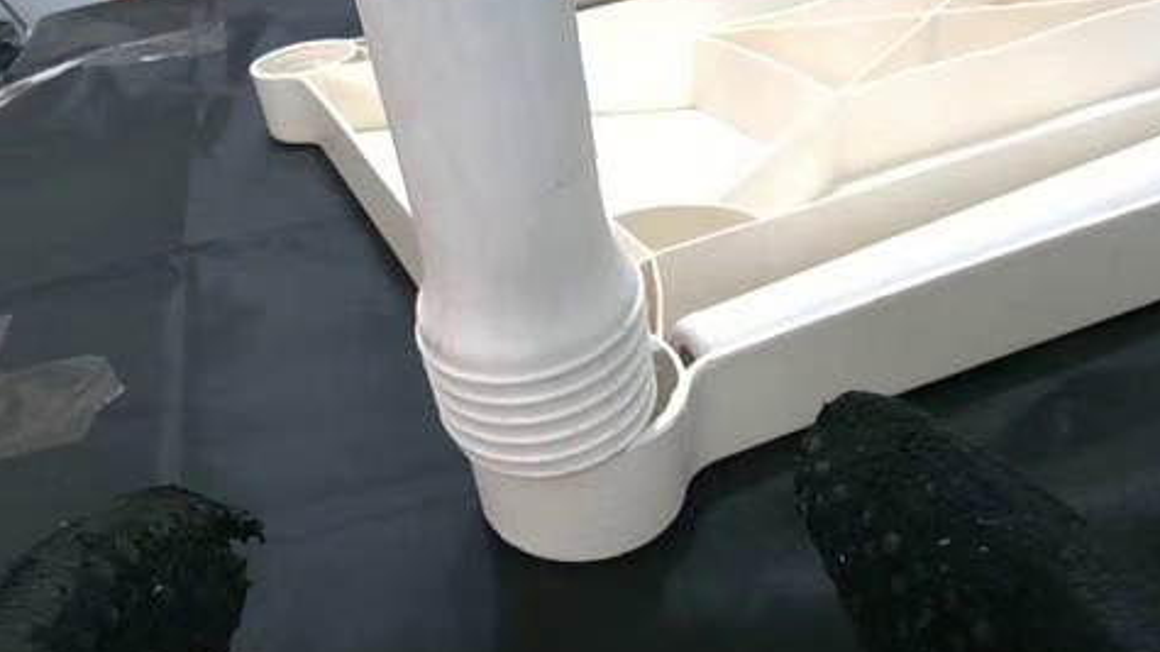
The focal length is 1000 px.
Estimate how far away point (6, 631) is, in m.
0.069
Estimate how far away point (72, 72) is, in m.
0.668
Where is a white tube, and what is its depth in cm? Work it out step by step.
Location: (528, 304)
Opposite edges: (404, 168), (590, 131)
Apparent span = √((590 - 404)² + (168 - 131)²) = 190 px
Physical span ≈ 3.5 cm
Distance from the camera = focal length × physical span / apparent span = 1000 × 3.5 / 190 = 18.4 cm
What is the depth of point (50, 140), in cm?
57.1
